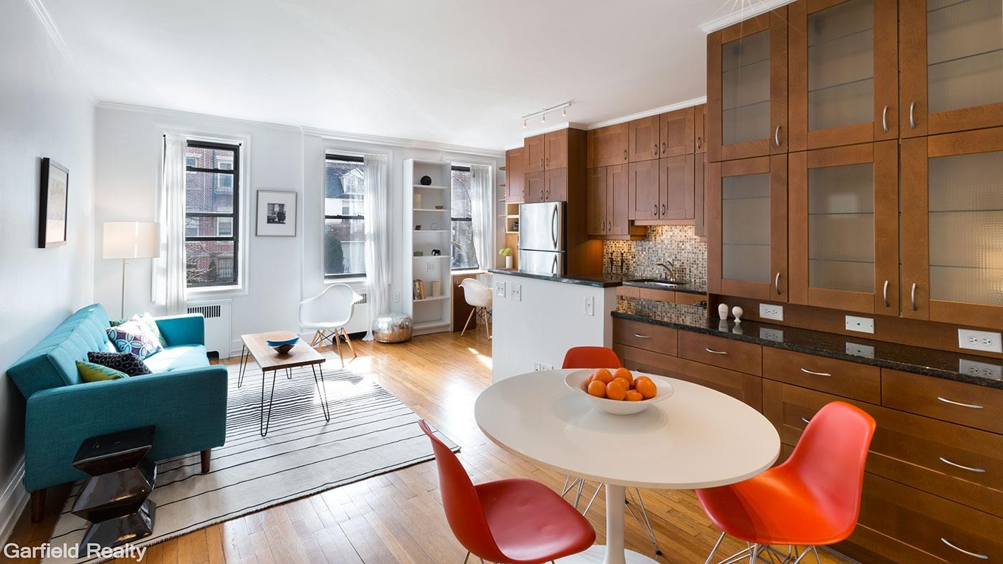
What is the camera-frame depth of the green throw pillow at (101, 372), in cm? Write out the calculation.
Edges: (78, 373), (125, 373)
True size across the line of sight ≈ 26.5 cm
Size in the image = 125 - 78 = 47 px
Focal length ≈ 470 px
Depth = focal length × true size / size in the image = 470 × 26.5 / 47 = 265.0 cm
